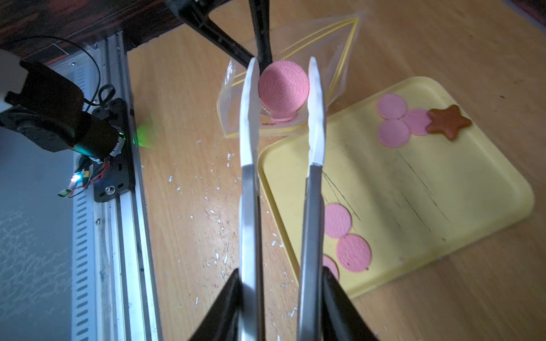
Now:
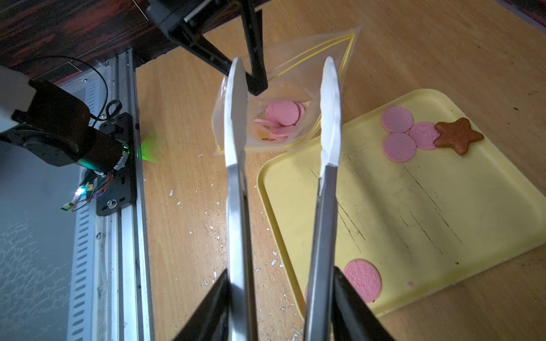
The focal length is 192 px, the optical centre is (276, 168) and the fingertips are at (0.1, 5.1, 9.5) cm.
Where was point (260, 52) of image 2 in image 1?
[267, 35]
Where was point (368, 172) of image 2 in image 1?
[363, 157]
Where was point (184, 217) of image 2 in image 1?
[185, 202]
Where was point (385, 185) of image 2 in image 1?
[379, 169]
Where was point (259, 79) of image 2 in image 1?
[264, 63]
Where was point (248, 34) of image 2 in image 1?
[255, 16]
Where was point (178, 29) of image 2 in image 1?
[188, 9]
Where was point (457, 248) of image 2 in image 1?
[444, 226]
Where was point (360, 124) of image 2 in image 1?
[357, 111]
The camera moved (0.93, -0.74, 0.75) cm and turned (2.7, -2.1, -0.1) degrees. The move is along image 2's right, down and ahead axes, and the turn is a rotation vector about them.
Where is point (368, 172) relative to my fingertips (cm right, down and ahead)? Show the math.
In image 1: (363, 157)
Lens distortion: small
With the camera's turn undone = (363, 157) rotated by (-2.7, 2.1, 0.1) degrees = (371, 166)
Shift in y = 166 − 172 = -6 px, too small to triangulate
Estimated depth ≈ 27.3 cm
Right of the camera = (x − centre x) × depth ÷ focal length = (368 − 276) × 27.3 ÷ 192 = 13.1 cm
Down from the camera = (y − centre y) × depth ÷ focal length = (172 − 168) × 27.3 ÷ 192 = 0.6 cm
From the fingertips = (right, down, depth) − fingertips = (13.1, 0.6, 27.3) − (0.1, 5.1, 9.5) = (13.0, -4.5, 17.8) cm
Between the fingers? no
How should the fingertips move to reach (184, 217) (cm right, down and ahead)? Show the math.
In image 1: (185, 202)
Lens distortion: small
With the camera's turn undone = (185, 202) rotated by (-2.7, 2.1, 0.1) degrees = (193, 211)
Shift in x = 193 − 184 = 9 px, too small to triangulate
Estimated depth ≈ 30.8 cm
Right of the camera ≈ -14.7 cm
Down from the camera ≈ 7.3 cm
From the fingertips = (right, down, depth) − fingertips = (-14.7, 7.3, 30.8) − (0.1, 5.1, 9.5) = (-14.8, 2.2, 21.3) cm
Between the fingers? no
